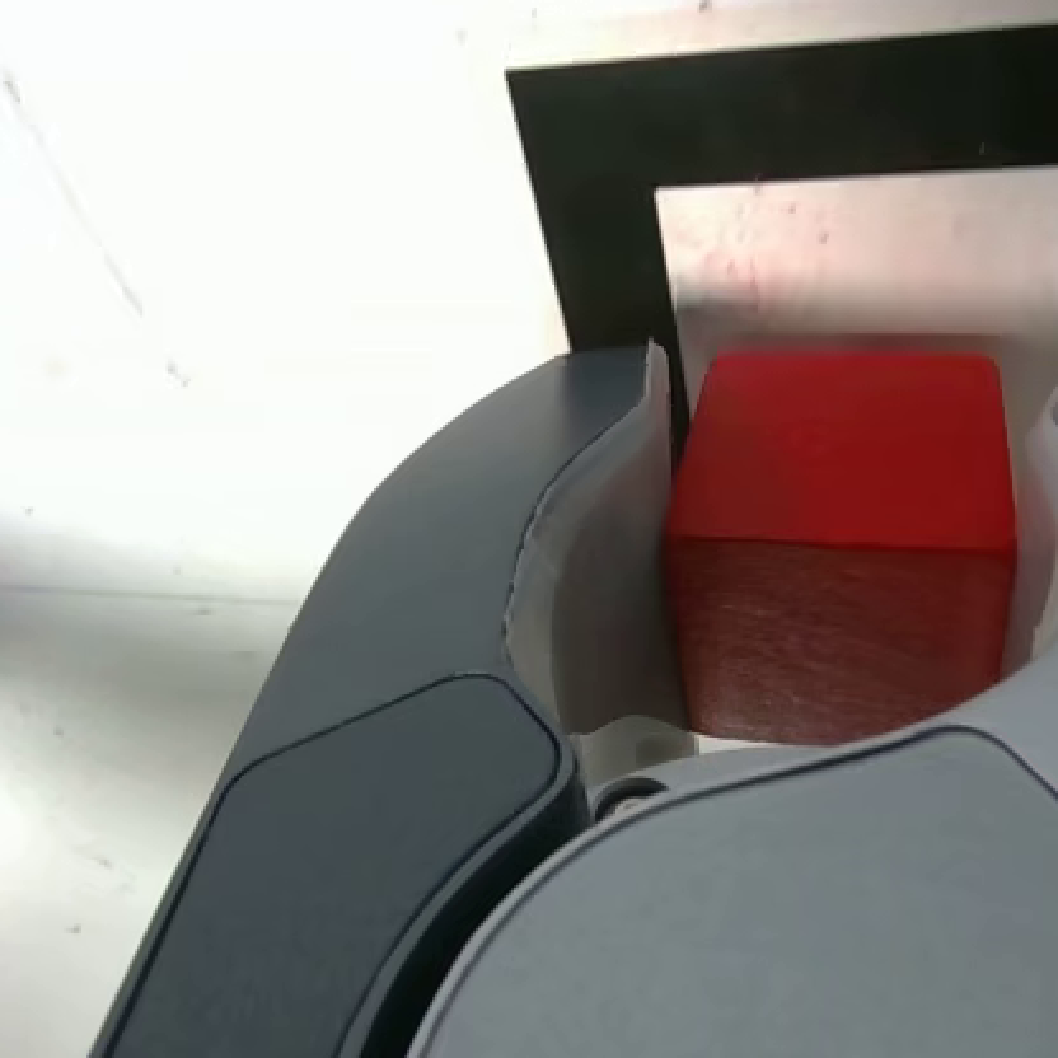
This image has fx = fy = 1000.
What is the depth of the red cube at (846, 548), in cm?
11.2
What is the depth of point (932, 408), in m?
0.127
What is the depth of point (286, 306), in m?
0.166
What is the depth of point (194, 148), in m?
0.150
